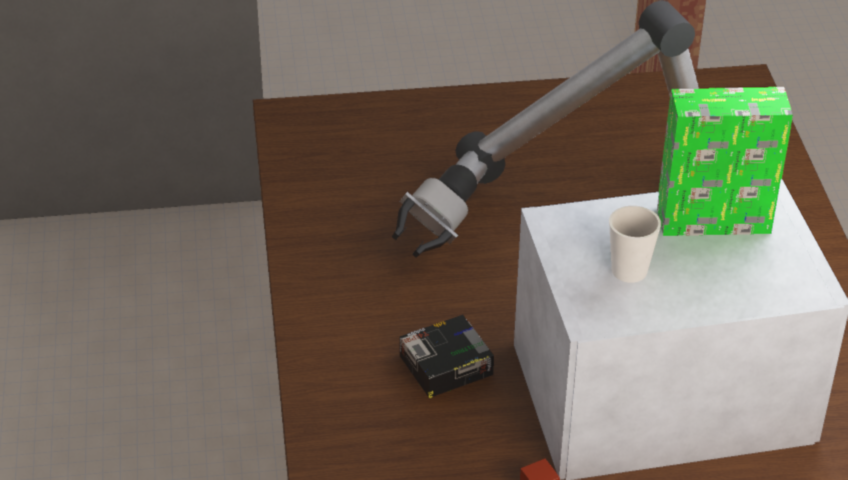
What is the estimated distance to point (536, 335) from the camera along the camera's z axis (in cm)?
251.4

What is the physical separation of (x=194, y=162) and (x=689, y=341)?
1.771m

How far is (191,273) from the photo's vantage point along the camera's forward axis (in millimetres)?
3793

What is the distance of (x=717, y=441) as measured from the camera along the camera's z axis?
2491 mm

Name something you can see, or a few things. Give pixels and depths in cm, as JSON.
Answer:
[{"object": "box", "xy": [723, 161], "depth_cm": 238.4}]

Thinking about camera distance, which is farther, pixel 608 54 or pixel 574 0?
pixel 574 0

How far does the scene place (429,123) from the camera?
3.088 meters

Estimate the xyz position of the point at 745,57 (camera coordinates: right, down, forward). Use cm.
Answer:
(78.5, -44.6, 440.0)

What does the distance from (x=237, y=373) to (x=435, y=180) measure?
939 mm

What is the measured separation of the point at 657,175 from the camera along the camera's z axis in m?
2.986

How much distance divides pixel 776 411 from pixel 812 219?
0.527 meters

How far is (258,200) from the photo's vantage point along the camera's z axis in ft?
13.026

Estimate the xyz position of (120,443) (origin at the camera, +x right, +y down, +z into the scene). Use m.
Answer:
(-0.577, 0.387, 3.428)

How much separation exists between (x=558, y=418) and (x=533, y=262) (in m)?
0.216

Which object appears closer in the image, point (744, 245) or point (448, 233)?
point (744, 245)

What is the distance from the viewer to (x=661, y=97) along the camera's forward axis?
315.0 centimetres

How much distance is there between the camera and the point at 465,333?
2639 mm
